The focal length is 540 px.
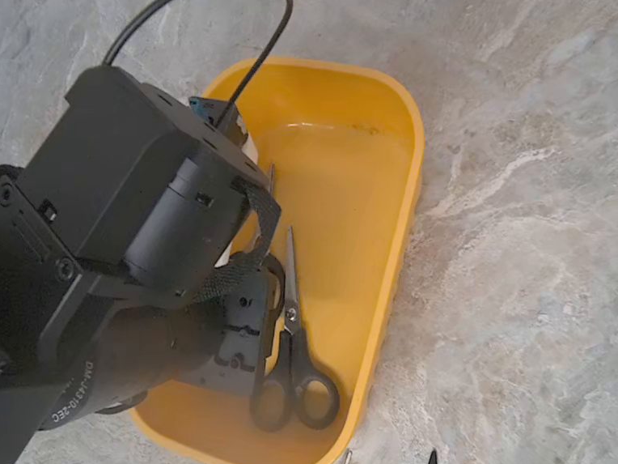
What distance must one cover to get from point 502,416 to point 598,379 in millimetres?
64

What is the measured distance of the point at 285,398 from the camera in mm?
369

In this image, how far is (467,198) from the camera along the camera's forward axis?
15.04 inches

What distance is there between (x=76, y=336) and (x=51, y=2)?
49.6 centimetres

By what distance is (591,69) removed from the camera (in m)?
0.372

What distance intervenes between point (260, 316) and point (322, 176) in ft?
0.526

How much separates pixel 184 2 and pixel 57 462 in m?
0.385

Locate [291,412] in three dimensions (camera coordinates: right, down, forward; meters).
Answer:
(-0.011, 0.117, 0.368)

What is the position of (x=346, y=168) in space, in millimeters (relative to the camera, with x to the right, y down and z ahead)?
(31, -43, 422)

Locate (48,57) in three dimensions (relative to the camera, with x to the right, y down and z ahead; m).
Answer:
(-0.245, -0.152, 0.577)

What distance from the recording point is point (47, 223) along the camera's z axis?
0.191 meters

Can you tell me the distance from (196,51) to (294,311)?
0.820 feet

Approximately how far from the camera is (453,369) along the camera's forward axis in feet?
1.164

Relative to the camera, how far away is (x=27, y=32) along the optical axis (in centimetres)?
59.7

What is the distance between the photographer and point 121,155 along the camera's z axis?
7.43 inches

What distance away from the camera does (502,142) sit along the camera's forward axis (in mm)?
383

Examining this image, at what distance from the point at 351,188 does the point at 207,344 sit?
17.2 cm

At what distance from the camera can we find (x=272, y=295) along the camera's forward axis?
0.300 meters
